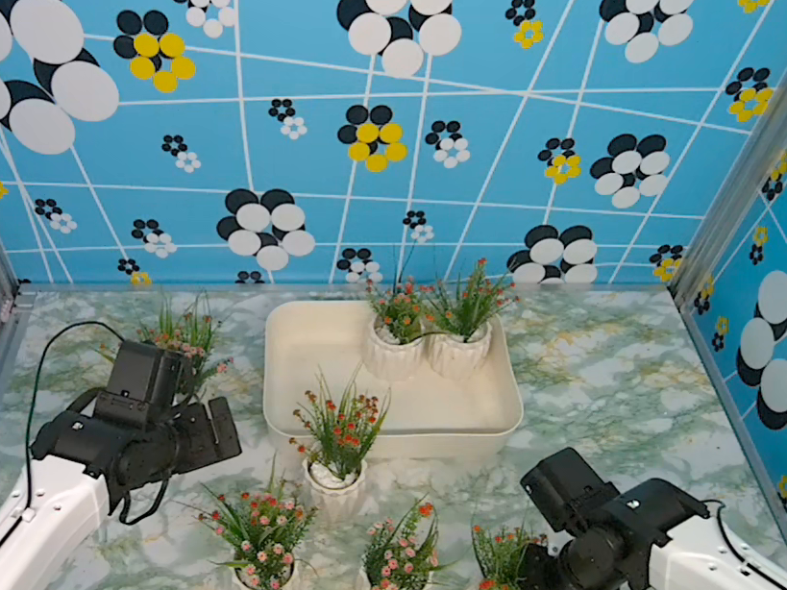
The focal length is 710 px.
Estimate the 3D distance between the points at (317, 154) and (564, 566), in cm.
67.9
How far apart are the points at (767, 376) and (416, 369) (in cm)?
51.8
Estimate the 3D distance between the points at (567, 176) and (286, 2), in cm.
50.7
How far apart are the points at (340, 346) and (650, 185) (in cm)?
54.3
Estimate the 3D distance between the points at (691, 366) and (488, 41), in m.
0.601
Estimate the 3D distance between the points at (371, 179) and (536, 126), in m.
0.252
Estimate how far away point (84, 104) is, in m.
0.998
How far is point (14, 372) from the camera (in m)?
1.125
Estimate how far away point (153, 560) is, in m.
0.925
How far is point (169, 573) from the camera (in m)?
0.912
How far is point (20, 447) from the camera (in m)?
1.038
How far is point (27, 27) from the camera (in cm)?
91.4
